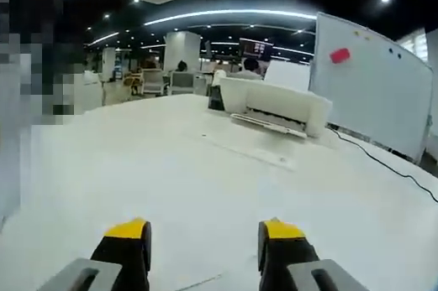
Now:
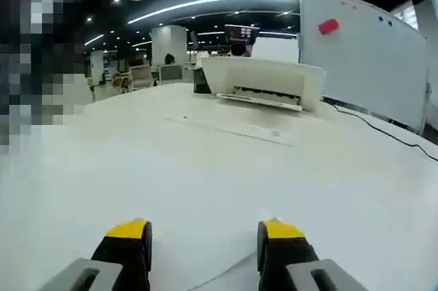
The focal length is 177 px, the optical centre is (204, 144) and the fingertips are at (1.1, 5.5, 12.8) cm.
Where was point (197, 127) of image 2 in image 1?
[207, 144]
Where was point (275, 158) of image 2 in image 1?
[278, 180]
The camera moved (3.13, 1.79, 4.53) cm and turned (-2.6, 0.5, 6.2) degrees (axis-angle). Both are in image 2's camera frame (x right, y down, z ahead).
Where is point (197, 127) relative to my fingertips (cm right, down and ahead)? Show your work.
Same point in image 1: (207, 144)
Lens distortion: small
Corrected for the turn = (207, 144) rotated by (2.6, -0.5, -6.2) degrees = (205, 136)
Shift in y = 136 - 127 = 9 px, too small to triangulate
Estimated depth ≈ 34.1 cm
Right of the camera = (x - centre x) · depth / focal length = (197 - 204) · 34.1 / 177 = -1.3 cm
Down from the camera = (y - centre y) · depth / focal length = (127 - 144) · 34.1 / 177 = -3.3 cm
Offset = (right, down, depth) - fingertips = (-1.3, -3.3, 34.1) - (1.1, 5.5, 12.8) = (-2.4, -8.8, 21.3) cm
Between the fingers? no
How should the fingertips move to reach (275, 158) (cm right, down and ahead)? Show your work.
Same point in image 1: (278, 180)
Lens distortion: small
Corrected for the turn = (278, 180) rotated by (2.6, -0.5, -6.2) degrees = (279, 164)
Shift in y = 164 - 158 = 6 px, too small to triangulate
Estimated depth ≈ 23.5 cm
Right of the camera ≈ 10.0 cm
Down from the camera ≈ 2.1 cm
Offset = (right, down, depth) - fingertips = (10.0, 2.1, 23.5) - (1.1, 5.5, 12.8) = (8.9, -3.4, 10.7) cm
Between the fingers? no
